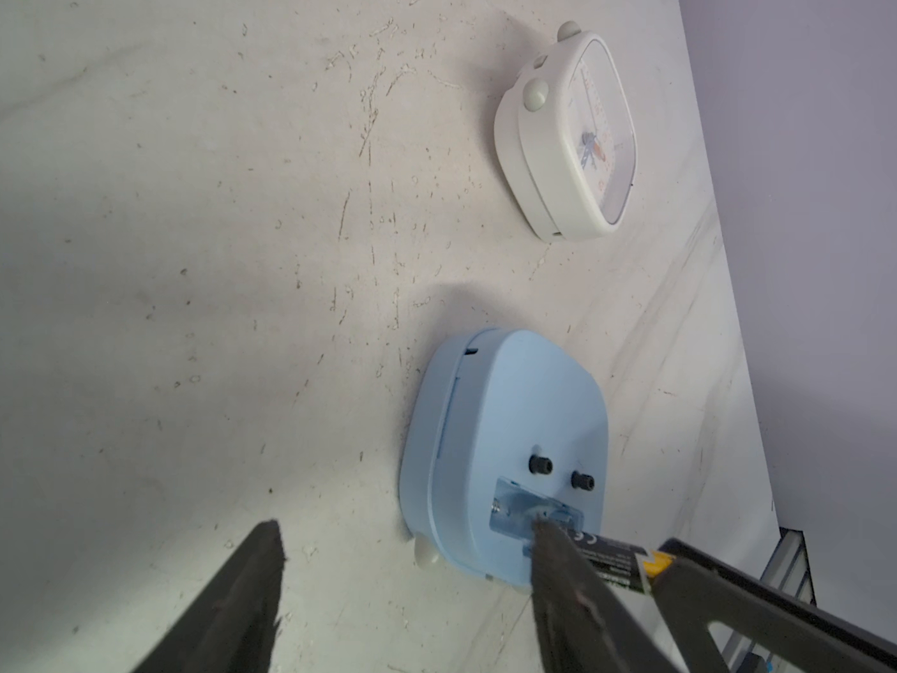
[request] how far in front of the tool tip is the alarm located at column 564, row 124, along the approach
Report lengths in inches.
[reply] ~6.0 inches
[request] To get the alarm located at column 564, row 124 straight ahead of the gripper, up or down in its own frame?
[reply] up
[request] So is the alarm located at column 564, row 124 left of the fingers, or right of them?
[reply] right
